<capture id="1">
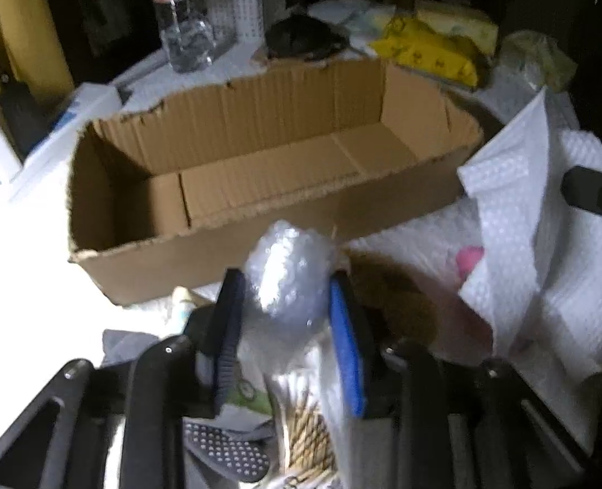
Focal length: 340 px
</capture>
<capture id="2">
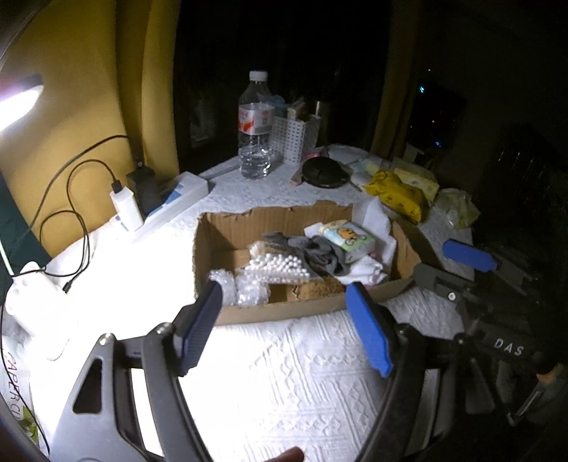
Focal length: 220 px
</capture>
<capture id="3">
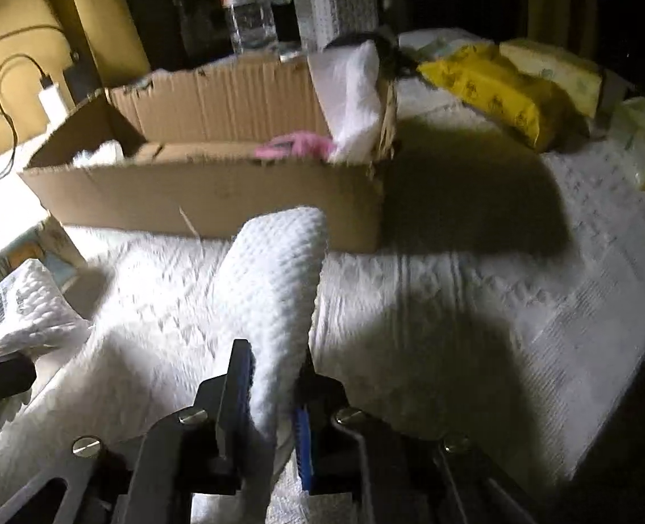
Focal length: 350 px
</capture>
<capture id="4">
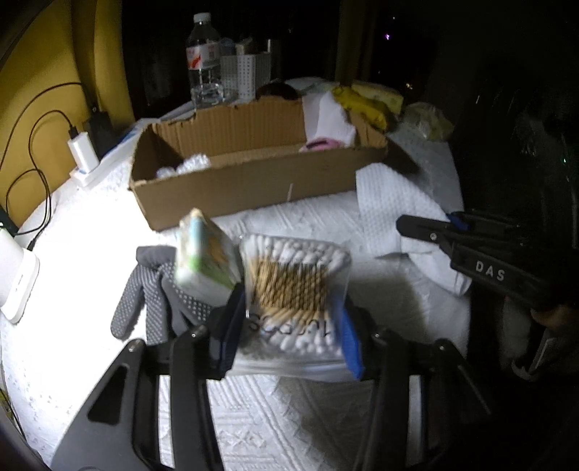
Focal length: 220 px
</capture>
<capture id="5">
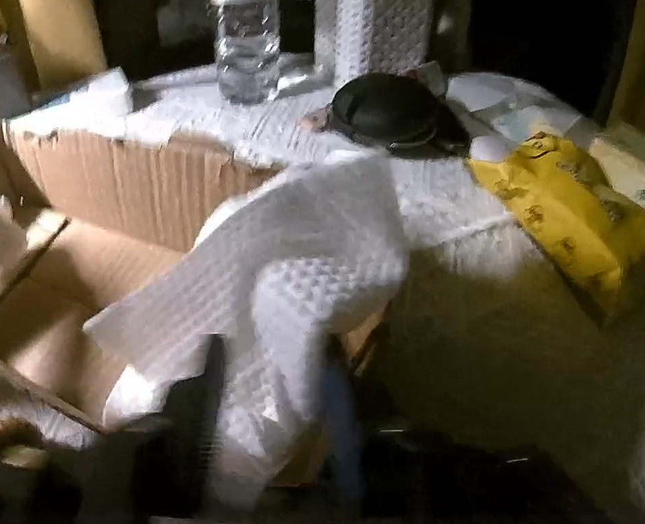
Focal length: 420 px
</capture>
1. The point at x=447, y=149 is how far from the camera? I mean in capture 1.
0.238 m
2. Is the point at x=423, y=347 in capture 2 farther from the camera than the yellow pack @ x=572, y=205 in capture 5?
No
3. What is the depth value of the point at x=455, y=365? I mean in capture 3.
0.152 m
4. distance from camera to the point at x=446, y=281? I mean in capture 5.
0.238 m
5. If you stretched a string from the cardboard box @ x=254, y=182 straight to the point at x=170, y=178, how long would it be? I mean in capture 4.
0.073 m
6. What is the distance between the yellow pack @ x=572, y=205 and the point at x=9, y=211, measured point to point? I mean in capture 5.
0.325 m
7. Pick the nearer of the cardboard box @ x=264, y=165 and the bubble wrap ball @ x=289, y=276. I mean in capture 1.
The bubble wrap ball
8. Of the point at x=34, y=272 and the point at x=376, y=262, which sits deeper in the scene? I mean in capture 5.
The point at x=34, y=272
